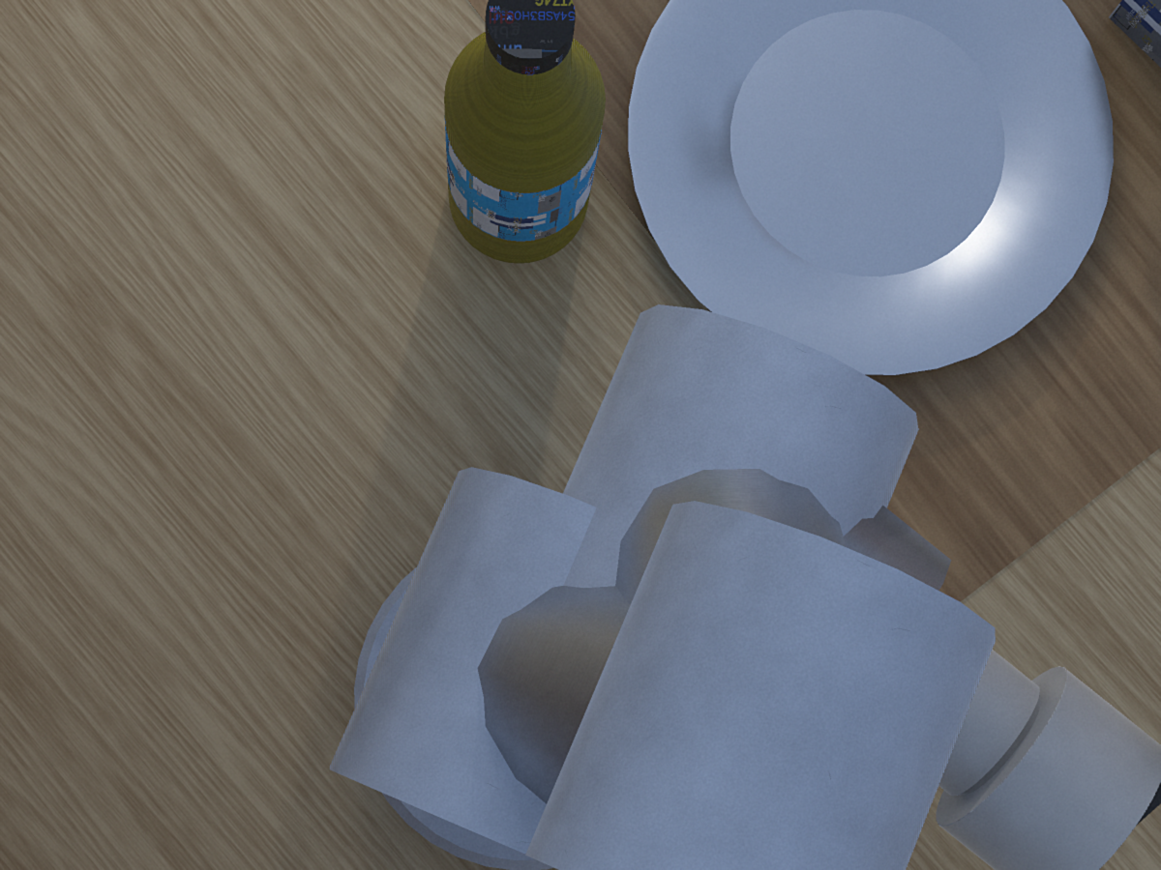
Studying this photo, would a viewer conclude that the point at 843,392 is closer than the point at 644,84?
Yes

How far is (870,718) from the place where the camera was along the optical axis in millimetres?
667

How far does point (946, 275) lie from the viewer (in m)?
1.021

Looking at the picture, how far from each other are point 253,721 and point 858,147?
0.354 meters

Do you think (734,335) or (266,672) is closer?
(734,335)

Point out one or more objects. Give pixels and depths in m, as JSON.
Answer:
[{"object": "bottle", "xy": [522, 131], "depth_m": 0.861}]

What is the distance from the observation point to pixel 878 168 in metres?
1.031

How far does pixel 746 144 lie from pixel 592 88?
167mm

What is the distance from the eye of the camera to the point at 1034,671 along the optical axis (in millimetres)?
1004

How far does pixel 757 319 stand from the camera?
3.308ft

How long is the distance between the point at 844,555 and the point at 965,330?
0.361m

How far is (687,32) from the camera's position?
1028mm

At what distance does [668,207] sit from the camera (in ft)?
3.329

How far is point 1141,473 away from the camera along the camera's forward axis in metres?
1.019

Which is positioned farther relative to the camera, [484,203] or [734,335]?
[484,203]

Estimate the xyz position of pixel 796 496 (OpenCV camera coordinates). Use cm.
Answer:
(7.0, 2.0, 77.3)

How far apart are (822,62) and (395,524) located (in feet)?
0.892

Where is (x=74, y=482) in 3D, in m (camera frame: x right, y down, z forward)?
(-0.211, 0.020, 0.999)
